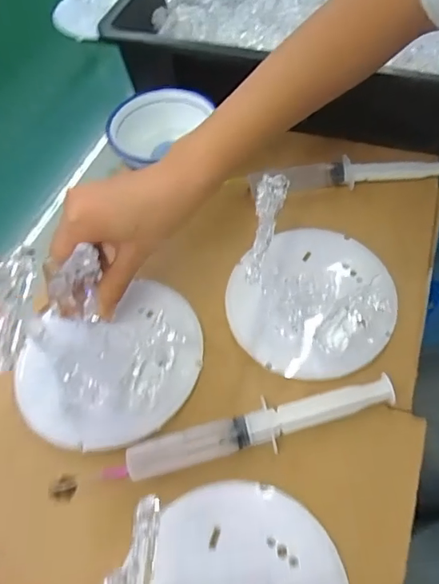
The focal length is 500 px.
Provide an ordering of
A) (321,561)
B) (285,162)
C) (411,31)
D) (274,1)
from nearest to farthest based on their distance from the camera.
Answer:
1. (321,561)
2. (411,31)
3. (285,162)
4. (274,1)

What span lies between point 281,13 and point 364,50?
0.26 meters

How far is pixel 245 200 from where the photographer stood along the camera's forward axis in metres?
0.46

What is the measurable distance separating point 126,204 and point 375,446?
232 mm

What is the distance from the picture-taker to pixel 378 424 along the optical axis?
0.34m

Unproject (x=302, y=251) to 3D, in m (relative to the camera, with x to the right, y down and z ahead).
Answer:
(0.073, -0.037, 0.410)

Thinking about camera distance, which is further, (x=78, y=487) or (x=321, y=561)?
(x=78, y=487)

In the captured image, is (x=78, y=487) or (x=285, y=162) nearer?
(x=78, y=487)

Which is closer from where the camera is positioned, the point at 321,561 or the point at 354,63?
the point at 321,561

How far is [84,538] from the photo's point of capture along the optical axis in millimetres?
323

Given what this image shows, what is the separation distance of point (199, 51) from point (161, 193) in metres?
0.19

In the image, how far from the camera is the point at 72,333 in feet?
1.18

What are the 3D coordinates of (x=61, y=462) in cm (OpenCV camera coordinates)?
(-9.9, 10.8, 35.0)

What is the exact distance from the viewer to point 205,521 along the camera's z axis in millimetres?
314

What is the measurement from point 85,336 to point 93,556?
0.13 m

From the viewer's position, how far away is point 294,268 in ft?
1.31

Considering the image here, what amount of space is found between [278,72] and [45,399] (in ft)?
0.89

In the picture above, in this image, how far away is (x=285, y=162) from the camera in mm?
451

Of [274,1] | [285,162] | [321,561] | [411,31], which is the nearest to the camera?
[321,561]

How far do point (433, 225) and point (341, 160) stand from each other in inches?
4.07

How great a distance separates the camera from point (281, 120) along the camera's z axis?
35.9 cm

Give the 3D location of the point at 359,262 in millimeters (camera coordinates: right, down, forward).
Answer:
(117, -26, 394)

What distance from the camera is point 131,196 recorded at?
339mm
